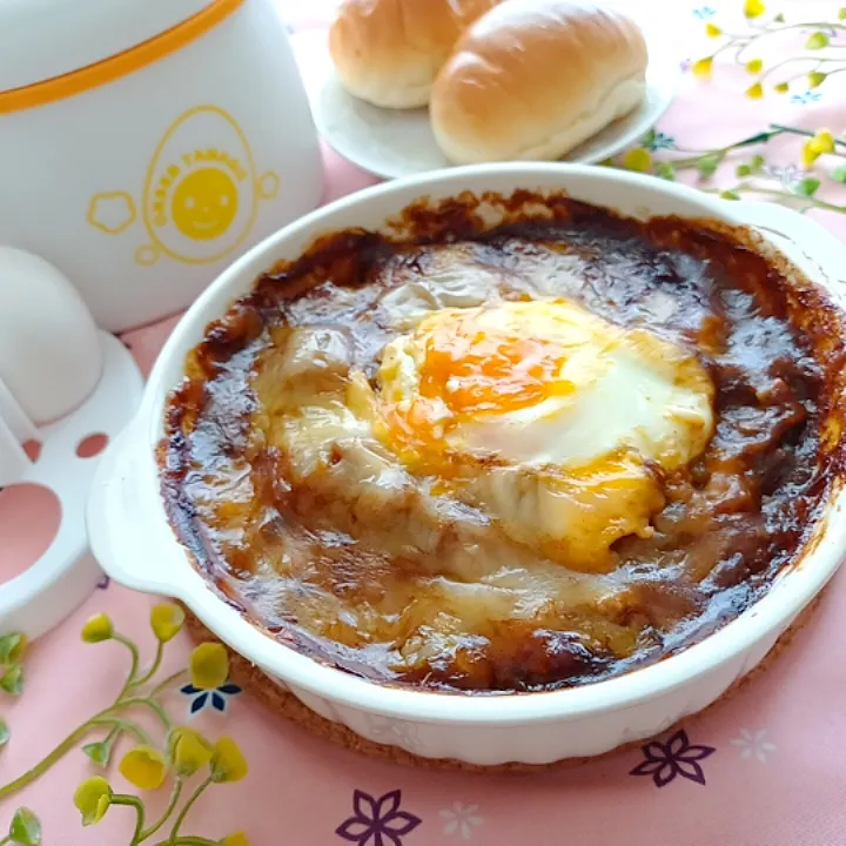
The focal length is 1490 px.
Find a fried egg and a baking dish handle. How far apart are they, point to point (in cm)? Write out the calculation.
Fried egg: at (541, 420), depth ≈ 39.4 cm
Baking dish handle: at (126, 524), depth ≈ 38.3 cm
Gap across the image ≈ 11.1 cm
Depth gap = 39.4 - 38.3 = 1.1 cm
Distance = sqrt(gap across the image^2 + depth gap^2) = sqrt(11.1^2 + 1.1^2) = 11.2 cm
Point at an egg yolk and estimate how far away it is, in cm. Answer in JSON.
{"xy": [489, 369], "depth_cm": 41.0}
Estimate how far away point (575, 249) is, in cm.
45.6
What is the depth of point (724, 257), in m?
0.434
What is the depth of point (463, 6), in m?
0.543
